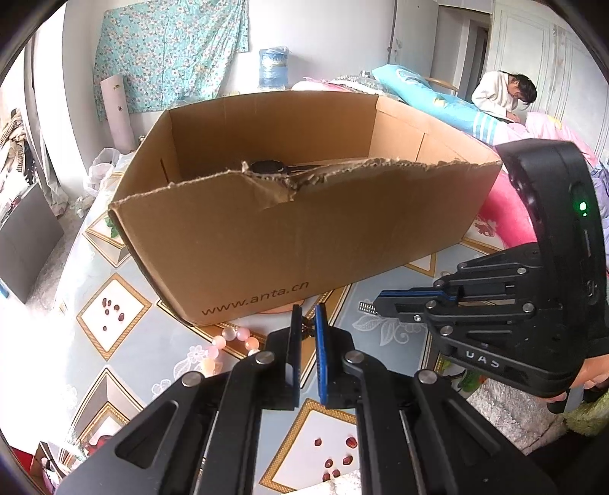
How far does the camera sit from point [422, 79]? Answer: The depth is 66.7 centimetres.
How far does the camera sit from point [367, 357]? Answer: The depth is 7.8 centimetres.
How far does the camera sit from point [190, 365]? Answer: The depth is 13.6 centimetres.
